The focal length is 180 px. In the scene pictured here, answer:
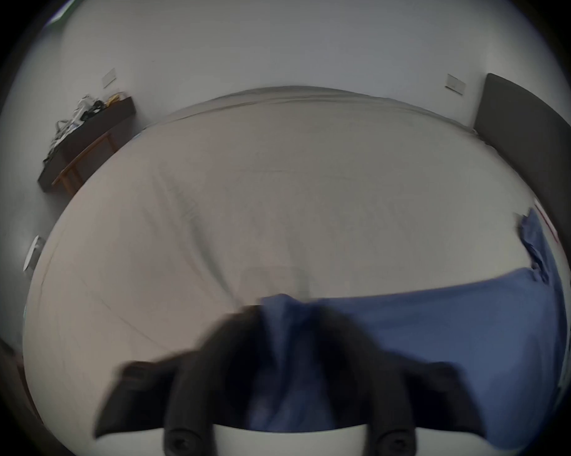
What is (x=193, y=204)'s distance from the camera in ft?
0.645

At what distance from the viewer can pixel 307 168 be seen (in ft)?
0.742

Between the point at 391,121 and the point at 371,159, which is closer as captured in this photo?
the point at 371,159

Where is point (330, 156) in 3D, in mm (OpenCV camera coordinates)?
(67, -109, 246)

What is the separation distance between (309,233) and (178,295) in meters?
0.130

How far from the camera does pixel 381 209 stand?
174mm

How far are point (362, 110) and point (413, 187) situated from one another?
1.336 feet

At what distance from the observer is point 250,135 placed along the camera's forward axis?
1.046 feet

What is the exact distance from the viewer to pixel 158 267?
5.68 inches

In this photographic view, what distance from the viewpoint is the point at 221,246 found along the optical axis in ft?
0.512

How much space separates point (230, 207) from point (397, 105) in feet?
2.930

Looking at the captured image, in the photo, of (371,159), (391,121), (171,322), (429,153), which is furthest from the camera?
(391,121)

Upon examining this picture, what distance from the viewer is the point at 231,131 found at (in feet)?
1.137

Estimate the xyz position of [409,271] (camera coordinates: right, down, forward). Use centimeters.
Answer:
(10.9, 3.8, 12.7)

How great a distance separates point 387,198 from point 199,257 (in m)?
0.212

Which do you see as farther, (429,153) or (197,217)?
(429,153)

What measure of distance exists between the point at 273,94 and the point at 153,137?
499 millimetres

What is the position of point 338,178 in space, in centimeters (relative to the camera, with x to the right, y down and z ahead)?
(6.6, -6.2, 21.0)

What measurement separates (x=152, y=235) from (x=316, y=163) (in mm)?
232

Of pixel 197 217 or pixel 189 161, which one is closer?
pixel 197 217

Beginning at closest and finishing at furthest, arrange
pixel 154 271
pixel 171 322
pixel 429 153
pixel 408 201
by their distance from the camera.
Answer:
pixel 171 322, pixel 154 271, pixel 408 201, pixel 429 153

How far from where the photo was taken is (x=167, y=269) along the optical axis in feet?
0.467

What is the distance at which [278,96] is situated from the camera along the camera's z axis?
0.566 m
